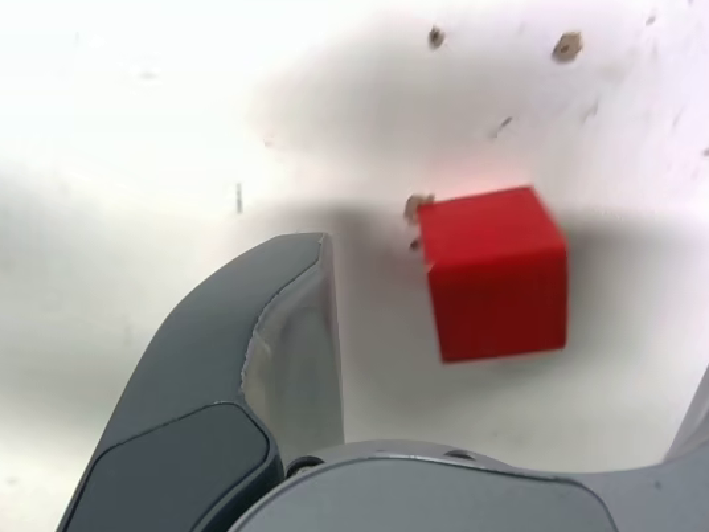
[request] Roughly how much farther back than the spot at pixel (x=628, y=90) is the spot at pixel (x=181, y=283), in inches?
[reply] 1.6
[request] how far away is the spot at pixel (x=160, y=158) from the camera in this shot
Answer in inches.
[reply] 6.9
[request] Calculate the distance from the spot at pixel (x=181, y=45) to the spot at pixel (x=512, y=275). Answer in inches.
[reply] 4.7
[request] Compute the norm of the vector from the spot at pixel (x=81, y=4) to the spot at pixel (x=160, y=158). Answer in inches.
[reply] 1.9
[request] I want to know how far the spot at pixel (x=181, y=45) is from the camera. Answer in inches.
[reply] 6.1
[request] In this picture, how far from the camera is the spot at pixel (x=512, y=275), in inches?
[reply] 6.0
